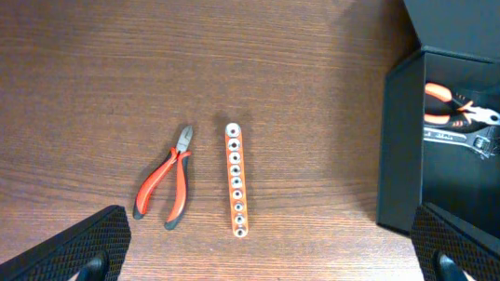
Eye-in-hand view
If a plate must go to the left of both the orange bit strip near (236, 179) and the adjustable wrench near (467, 140) in the image, which one must it go beside, the orange bit strip near (236, 179) or the adjustable wrench near (467, 140)?
(a) the adjustable wrench (b) the orange bit strip
b
With x increasing to the right across the image, is the x-coordinate of the orange bit strip near (236, 179) greater than that of the adjustable wrench near (467, 140)?
(a) no (b) yes
a
